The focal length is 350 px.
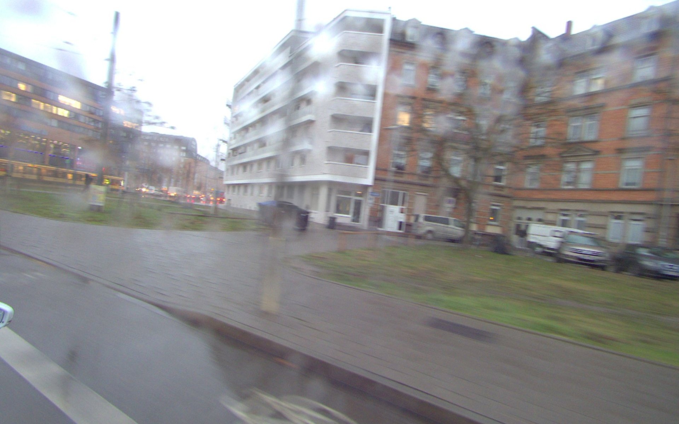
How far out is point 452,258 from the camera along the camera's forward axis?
13987 millimetres

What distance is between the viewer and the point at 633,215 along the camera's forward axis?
24.7 m

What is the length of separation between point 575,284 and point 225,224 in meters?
15.8

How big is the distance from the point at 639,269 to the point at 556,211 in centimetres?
1675

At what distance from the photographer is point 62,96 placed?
1420cm

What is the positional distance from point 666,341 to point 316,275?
19.9 ft

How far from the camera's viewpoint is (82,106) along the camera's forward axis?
14602 millimetres

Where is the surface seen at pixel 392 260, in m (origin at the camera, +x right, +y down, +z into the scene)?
(1.63, 1.19, 11.02)

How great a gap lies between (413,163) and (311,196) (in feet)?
33.9

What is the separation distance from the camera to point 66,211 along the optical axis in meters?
15.9

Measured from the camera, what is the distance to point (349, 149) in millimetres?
31167

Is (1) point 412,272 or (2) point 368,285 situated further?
(1) point 412,272

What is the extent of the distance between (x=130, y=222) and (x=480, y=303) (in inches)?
513

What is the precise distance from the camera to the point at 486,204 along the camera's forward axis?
1260 inches

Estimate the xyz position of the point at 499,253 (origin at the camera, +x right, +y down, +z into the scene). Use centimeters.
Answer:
(869, 168, 1918)

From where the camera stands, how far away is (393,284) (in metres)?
7.57

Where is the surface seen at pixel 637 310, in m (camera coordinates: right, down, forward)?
(6.46, 1.87, 7.60)

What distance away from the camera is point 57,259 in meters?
6.70

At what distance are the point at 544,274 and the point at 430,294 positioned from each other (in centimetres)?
712

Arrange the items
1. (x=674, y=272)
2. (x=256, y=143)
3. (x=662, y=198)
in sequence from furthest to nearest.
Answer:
(x=256, y=143)
(x=662, y=198)
(x=674, y=272)

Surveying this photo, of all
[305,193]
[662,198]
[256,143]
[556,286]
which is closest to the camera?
[556,286]

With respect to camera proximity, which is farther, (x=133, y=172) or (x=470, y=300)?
(x=133, y=172)

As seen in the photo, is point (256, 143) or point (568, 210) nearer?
point (568, 210)
